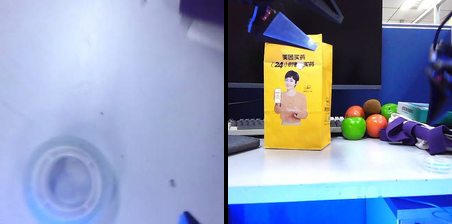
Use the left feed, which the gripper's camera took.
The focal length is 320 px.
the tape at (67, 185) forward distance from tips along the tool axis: 6.1 cm
